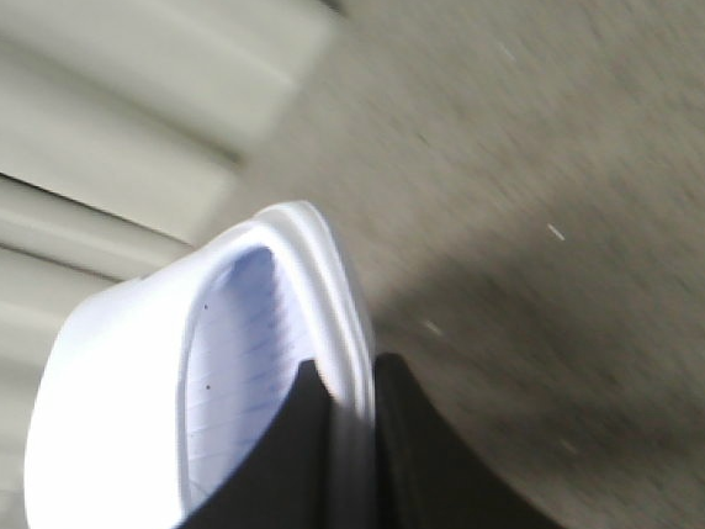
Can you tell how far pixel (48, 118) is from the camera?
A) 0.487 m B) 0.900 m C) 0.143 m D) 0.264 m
A

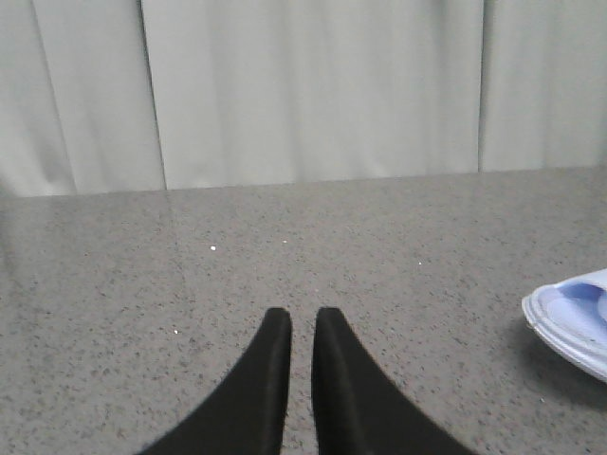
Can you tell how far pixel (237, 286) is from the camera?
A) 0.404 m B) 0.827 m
A

